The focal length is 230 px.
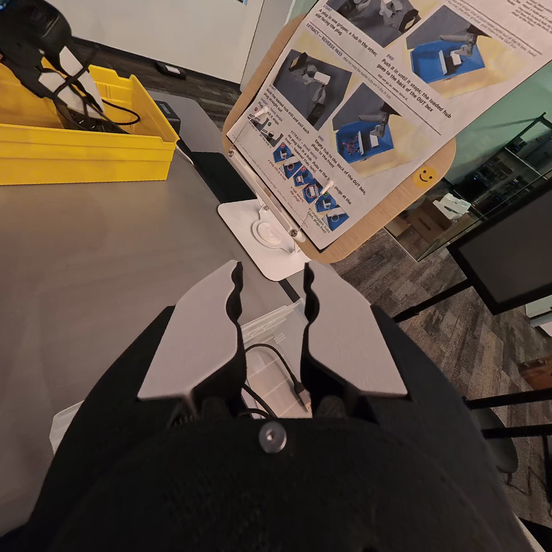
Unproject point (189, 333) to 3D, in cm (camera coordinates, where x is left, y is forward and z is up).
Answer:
(3.0, 8.1, -2.0)

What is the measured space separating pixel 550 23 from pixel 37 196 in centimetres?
70.1

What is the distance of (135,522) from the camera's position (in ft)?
0.129

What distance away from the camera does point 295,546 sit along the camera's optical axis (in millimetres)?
37

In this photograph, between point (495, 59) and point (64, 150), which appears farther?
point (64, 150)

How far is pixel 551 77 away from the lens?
13.824 feet

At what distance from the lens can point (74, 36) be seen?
6.394ft

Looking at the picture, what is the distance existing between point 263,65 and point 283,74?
0.163 feet

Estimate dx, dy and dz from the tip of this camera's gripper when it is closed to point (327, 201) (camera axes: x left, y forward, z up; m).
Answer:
(-0.079, 0.205, 0.106)

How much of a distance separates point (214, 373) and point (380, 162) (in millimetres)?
341

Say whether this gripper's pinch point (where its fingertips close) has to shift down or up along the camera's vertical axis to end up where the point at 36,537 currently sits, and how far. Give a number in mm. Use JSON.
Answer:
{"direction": "down", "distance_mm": 53}

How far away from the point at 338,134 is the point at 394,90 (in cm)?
8.0

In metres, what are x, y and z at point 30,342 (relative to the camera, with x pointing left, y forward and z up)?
(0.281, 0.266, -0.077)

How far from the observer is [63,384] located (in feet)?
0.847

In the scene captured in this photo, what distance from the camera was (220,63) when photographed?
2.757 m

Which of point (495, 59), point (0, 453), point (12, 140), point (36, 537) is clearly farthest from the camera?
point (12, 140)

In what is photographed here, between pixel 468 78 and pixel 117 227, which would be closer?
pixel 468 78

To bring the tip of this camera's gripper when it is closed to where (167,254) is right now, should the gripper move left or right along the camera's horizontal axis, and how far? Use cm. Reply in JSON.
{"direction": "left", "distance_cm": 18.9}

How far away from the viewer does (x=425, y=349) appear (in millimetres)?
1733

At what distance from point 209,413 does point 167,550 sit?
0.023 m

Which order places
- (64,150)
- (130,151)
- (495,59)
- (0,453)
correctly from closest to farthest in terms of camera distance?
(0,453)
(495,59)
(64,150)
(130,151)

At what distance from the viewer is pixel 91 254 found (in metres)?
0.348

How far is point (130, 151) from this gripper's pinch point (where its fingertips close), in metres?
0.417

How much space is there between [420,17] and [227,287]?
431 mm

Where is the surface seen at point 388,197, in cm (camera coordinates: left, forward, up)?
(-15.1, 31.0, 10.5)

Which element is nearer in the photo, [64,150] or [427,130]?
[427,130]

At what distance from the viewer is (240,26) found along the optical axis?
2.586 m
